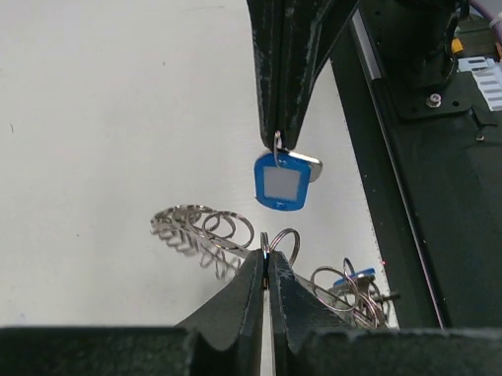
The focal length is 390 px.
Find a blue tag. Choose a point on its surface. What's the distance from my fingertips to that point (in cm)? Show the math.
Where the fingertips would meet: at (266, 260), depth ≈ 14.9 cm
Blue tag: at (282, 184), depth ≈ 15.3 cm
Forward = object depth − fingertip depth = 15.3 − 14.9 = 0.4 cm
Right of the fingertips ≈ 0.6 cm
Down from the fingertips ≈ -3.0 cm
Distance = √(forward² + right² + down²) = √(0.4² + 0.6² + (-3.0)²) = 3.1 cm
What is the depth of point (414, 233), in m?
0.33
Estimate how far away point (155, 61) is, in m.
0.43
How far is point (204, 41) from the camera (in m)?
0.44
